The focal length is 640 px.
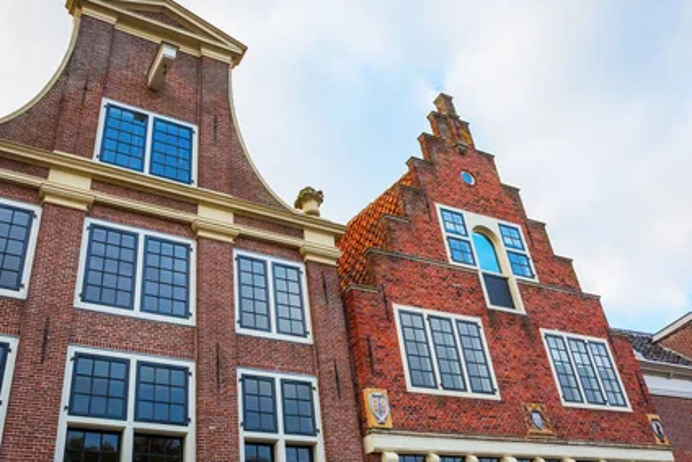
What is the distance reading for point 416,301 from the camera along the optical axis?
16751 millimetres

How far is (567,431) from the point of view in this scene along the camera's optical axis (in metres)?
17.0

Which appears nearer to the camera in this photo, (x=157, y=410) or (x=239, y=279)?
(x=157, y=410)

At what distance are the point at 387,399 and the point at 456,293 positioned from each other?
4.35 metres

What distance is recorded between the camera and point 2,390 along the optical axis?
10.6m

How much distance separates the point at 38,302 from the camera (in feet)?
37.9

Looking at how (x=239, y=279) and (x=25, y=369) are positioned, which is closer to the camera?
(x=25, y=369)

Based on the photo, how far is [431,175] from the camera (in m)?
20.1

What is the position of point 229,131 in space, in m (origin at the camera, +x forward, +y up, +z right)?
(16.71, 2.63, -3.08)

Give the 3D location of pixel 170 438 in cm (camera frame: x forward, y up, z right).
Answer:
(1180, -384, -325)

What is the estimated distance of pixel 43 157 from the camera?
13072 millimetres

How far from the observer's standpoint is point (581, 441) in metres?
17.0

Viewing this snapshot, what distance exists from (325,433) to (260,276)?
12.5ft

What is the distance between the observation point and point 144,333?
12.4 metres

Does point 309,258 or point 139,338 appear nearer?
point 139,338

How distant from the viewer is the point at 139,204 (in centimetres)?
1380

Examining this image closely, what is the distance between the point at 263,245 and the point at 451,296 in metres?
5.56

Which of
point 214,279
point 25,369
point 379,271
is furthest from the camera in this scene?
point 379,271

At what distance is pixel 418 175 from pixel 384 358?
22.2 ft

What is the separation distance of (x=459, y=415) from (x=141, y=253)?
834cm

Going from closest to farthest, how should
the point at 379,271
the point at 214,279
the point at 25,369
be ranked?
the point at 25,369, the point at 214,279, the point at 379,271

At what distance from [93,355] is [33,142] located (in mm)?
4955

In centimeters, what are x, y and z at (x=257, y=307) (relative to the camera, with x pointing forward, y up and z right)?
(1430, -172, -200)
